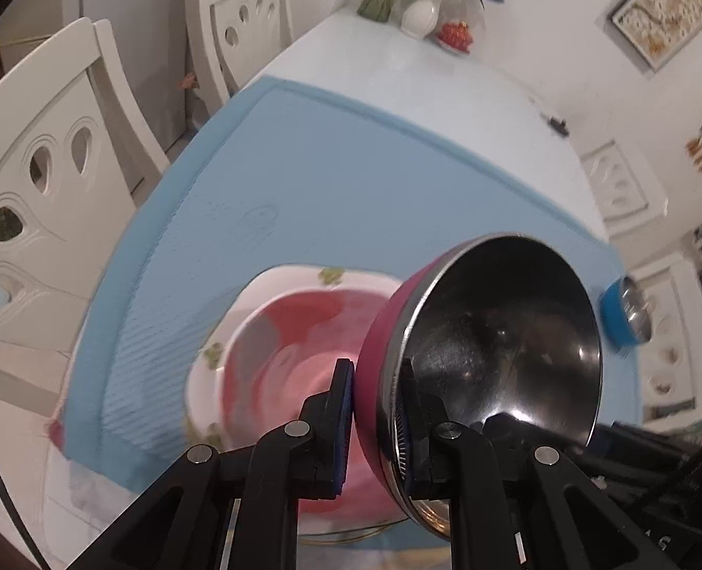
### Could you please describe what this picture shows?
A black gripper holds a shiny metal bowl with a pink outside over a pink dish on a table with a blue covering, with white chairs around it.

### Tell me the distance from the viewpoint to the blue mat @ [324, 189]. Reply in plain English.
Maybe 314 millimeters.

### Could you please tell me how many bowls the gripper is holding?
The gripper is holding one bowl.

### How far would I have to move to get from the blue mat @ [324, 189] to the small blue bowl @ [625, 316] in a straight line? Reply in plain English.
My estimate is 443 millimeters.

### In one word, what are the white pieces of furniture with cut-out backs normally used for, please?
Sitting

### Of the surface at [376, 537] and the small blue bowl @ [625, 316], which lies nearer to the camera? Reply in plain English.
It looks like the surface at [376, 537] is nearer.

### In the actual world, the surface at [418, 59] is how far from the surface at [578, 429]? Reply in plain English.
It's about 737 millimeters.

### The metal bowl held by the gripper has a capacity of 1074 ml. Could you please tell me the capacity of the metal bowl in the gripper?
The metal bowl has a capacity of 1074 ml.

